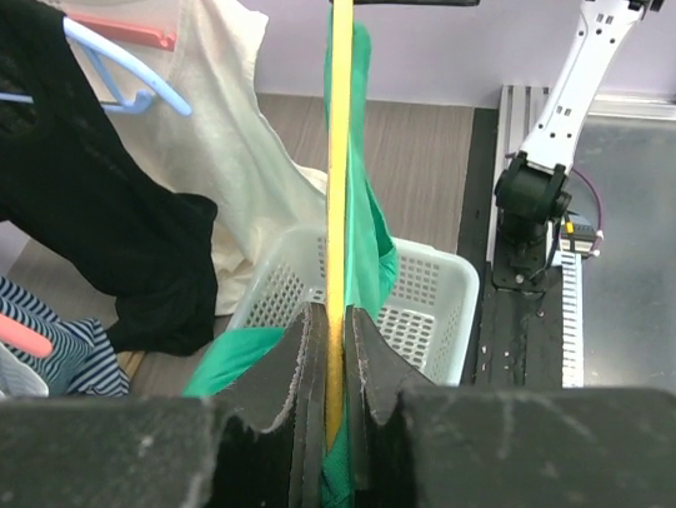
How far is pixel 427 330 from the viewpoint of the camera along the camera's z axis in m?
0.647

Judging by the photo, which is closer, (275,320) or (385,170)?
(275,320)

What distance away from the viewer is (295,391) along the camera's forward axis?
8.0 cm

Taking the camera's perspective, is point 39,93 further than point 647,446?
Yes

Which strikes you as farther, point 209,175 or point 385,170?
point 385,170

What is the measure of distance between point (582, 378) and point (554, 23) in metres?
0.545

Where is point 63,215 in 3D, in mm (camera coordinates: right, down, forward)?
(-283, -39, 505)

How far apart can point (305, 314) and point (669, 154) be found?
835 millimetres

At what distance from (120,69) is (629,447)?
15.22 inches

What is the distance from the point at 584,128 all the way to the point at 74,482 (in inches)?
35.77

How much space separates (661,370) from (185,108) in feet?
2.004

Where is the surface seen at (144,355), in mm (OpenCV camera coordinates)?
(-269, 141, 682)

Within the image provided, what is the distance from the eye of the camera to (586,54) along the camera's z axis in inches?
21.00

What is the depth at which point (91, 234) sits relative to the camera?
0.531 metres

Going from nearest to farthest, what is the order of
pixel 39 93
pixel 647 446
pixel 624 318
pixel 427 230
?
pixel 647 446 < pixel 39 93 < pixel 624 318 < pixel 427 230

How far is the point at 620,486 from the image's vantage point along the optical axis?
3.0cm

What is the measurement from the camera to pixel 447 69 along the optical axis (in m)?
0.869

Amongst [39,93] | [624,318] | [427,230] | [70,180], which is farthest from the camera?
[427,230]

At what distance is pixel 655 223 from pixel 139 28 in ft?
2.301

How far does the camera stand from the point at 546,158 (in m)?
0.578

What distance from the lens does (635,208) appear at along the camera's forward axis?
27.96 inches

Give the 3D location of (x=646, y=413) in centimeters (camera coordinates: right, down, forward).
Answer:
(2.1, 1.1, 3.3)

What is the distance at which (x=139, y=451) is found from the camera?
1.24 inches
